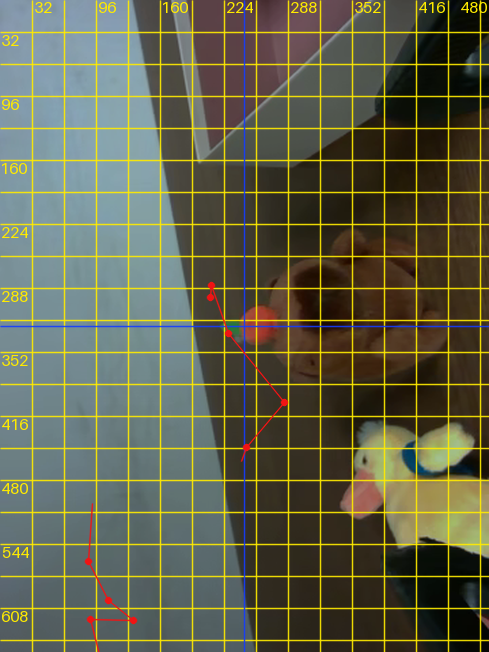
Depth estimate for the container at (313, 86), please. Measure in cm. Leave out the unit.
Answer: 26.1
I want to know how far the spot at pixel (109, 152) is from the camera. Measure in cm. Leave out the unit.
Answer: 60.5
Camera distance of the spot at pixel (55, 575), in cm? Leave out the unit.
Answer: 51.8
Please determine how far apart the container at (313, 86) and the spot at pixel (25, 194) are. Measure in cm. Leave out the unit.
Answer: 42.6
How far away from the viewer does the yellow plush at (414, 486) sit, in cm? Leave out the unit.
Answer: 26.0
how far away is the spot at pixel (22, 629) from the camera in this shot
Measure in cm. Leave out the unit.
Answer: 49.7
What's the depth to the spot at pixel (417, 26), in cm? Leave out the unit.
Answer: 7.3
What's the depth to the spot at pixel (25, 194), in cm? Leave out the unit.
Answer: 54.8
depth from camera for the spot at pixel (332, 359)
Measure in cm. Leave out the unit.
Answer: 24.6
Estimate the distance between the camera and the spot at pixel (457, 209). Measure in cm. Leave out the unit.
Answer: 26.2
